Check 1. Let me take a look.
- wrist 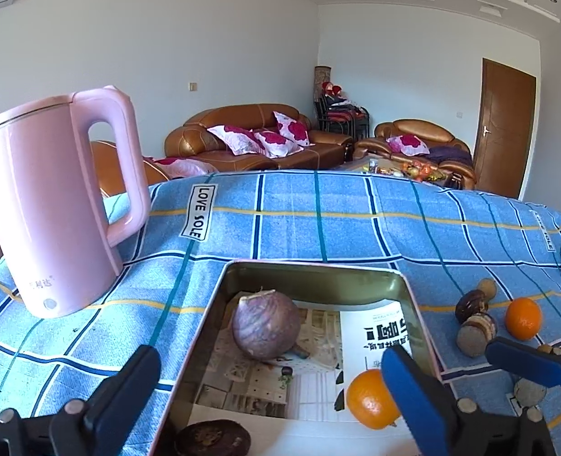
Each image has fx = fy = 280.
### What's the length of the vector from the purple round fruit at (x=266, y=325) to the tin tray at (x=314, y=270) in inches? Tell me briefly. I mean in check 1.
Roughly 2.6 inches in a straight line.

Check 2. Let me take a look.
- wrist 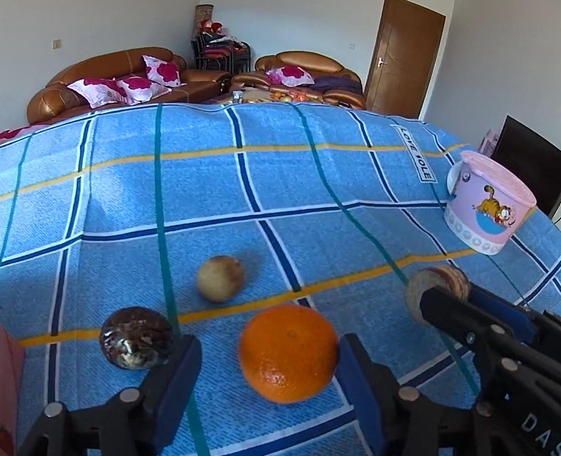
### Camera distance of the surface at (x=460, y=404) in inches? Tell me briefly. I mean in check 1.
The camera is 2.3 inches from the surface at (x=460, y=404).

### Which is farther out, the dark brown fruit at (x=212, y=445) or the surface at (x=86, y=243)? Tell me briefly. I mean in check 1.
The farther one is the surface at (x=86, y=243).

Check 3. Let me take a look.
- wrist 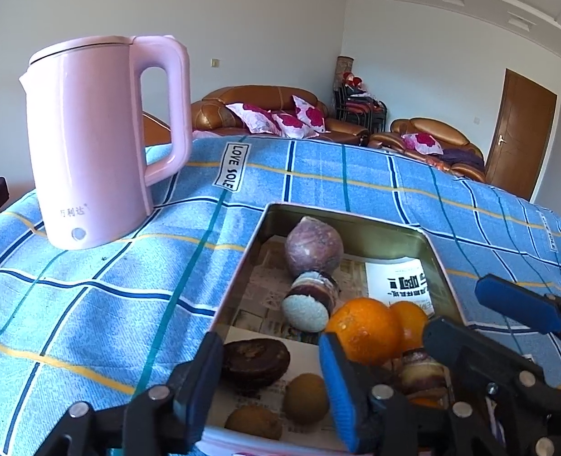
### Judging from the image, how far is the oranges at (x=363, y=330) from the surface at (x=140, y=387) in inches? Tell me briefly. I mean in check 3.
~5.2 inches

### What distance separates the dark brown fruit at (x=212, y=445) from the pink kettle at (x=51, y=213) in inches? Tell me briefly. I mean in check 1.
The distance is about 9.4 inches.

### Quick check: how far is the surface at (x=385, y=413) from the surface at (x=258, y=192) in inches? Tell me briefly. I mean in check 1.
approx 12.2 inches

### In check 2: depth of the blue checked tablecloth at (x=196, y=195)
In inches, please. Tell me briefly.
Close to 8.8 inches.

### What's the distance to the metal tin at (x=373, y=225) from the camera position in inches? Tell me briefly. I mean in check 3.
It's about 9.7 inches away.

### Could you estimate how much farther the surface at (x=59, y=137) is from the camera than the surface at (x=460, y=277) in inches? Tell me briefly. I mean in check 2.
Estimated 3.2 inches.

